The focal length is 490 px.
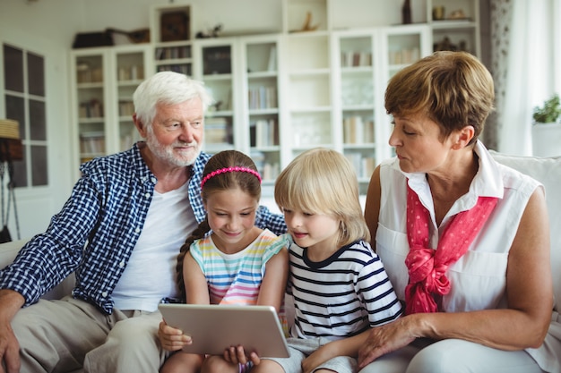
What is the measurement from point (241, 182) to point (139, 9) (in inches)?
193

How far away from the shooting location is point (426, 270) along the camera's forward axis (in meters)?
1.22

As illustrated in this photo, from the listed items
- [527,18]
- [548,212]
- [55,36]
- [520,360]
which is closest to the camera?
[520,360]

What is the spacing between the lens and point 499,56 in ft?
14.4

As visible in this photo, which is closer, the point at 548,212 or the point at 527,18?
the point at 548,212

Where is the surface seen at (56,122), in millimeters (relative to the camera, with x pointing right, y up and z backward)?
(-2460, 710, -5402)

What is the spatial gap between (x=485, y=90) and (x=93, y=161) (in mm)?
1319

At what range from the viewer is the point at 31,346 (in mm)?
1386

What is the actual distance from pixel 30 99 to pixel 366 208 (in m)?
4.53

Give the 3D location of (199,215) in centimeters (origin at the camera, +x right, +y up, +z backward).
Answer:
(-28, -10, -172)

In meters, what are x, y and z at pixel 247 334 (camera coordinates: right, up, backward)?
(-0.08, -0.35, -1.16)

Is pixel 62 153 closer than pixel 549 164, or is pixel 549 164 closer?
pixel 549 164

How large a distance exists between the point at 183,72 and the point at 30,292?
13.6ft

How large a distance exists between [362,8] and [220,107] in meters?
1.84

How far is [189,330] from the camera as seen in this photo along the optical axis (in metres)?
1.21

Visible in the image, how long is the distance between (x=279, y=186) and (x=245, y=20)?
14.9 feet

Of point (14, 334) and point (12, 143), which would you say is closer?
point (14, 334)

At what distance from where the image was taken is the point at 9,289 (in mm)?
1407

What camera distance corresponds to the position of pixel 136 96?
1868 millimetres

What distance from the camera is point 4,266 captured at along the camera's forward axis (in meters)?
1.60

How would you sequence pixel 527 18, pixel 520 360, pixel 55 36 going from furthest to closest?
pixel 55 36, pixel 527 18, pixel 520 360

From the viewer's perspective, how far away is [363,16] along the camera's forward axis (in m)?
5.21

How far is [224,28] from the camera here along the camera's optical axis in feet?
18.0
